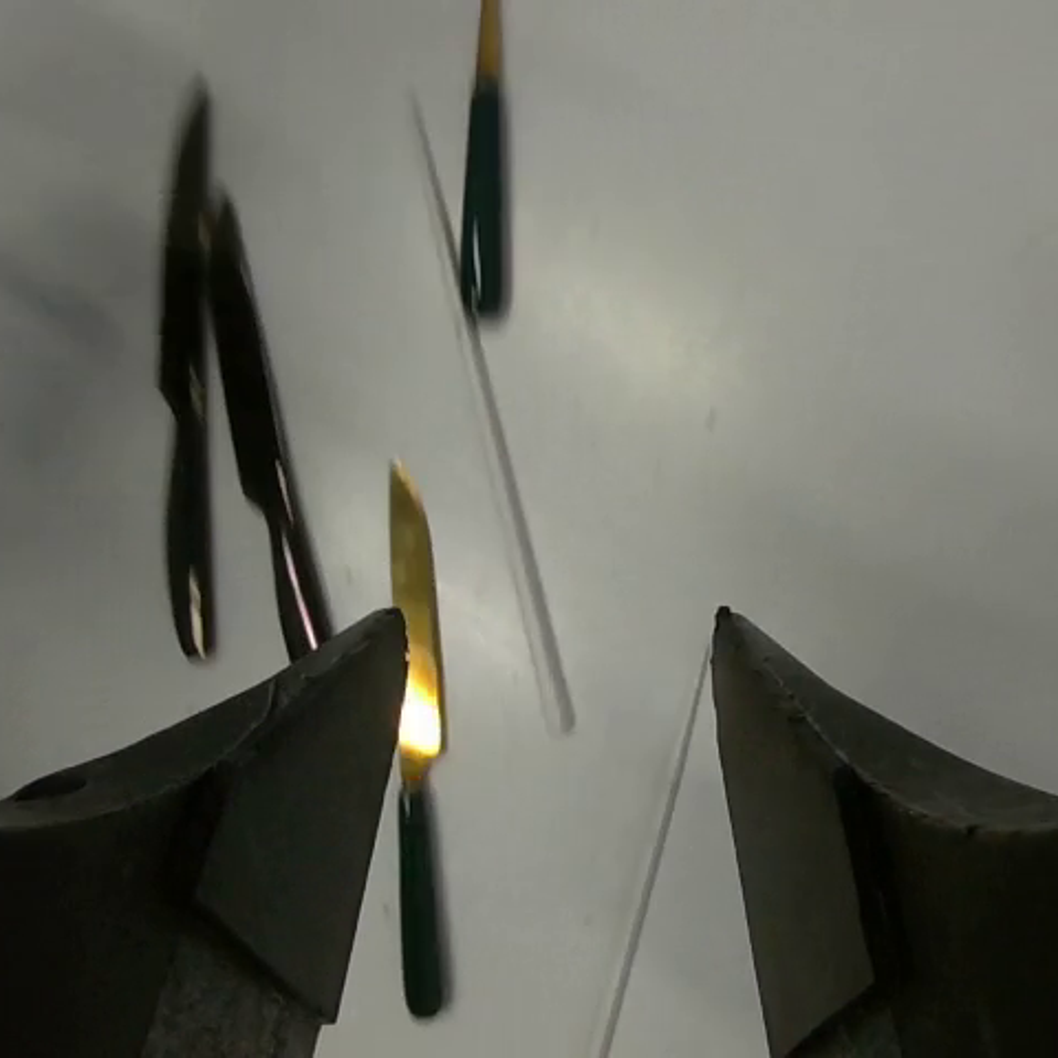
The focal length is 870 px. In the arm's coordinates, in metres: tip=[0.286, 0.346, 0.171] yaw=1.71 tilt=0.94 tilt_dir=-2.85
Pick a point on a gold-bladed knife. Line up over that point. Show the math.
Gold-bladed knife: pixel (408, 534)
Spot straight below the gripper: (669, 597)
Error right in the image: about -0.096 m
Error up in the image: about 0.023 m
Image right, in the arm's axes = (cos(yaw), sin(yaw)) = (cos(1.71), sin(1.71)) = (-0.139, 0.990)
Image up, in the arm's axes = (-sin(yaw), cos(yaw)) = (-0.990, -0.139)
Move = error right * image right + error up * image up = -0.096 * (-0.139, 0.990) + 0.023 * (-0.990, -0.139) = (-0.009, -0.098) m
Goal = tip + move = (0.286, 0.346) + (-0.009, -0.098) = (0.277, 0.248) m
Distance to move = sqrt((-0.009)^2 + (-0.098)^2) = 0.098 m
Lined up already (within 0.02 m)? 0.098 >= 0.02, so no
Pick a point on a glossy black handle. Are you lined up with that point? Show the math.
Glossy black handle: pixel (424, 970)
Spot straight below the gripper: (669, 597)
Error right in the image: about -0.091 m
Error up in the image: about -0.137 m
Image right, in the arm's axes = (cos(yaw), sin(yaw)) = (cos(1.71), sin(1.71)) = (-0.139, 0.990)
Image up, in the arm's axes = (-sin(yaw), cos(yaw)) = (-0.990, -0.139)
Move = error right * image right + error up * image up = -0.091 * (-0.139, 0.990) + (-0.137) * (-0.990, -0.139) = (0.148, -0.071) m
Goal = tip + move = (0.286, 0.346) + (0.148, -0.071) = (0.434, 0.275) m
Distance to move = sqrt(0.148^2 + (-0.071)^2) = 0.164 m
Lined up (within 0.02 m)? 0.164 >= 0.02, so no
